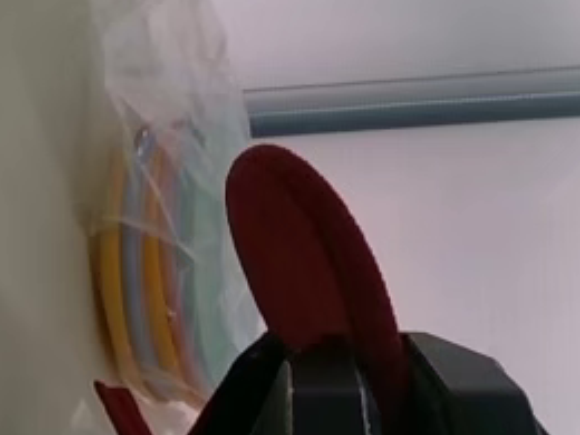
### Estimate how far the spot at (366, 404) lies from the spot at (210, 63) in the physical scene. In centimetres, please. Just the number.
41.4

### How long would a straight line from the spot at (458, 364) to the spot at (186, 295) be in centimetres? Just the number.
36.4

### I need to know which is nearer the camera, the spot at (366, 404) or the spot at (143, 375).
spot at (366, 404)

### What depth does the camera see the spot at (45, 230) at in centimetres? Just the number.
37.7

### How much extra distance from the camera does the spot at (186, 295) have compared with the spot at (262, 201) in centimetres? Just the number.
33.5

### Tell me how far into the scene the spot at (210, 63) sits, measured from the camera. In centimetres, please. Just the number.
47.5

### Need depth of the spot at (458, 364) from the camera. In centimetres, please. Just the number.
8.1

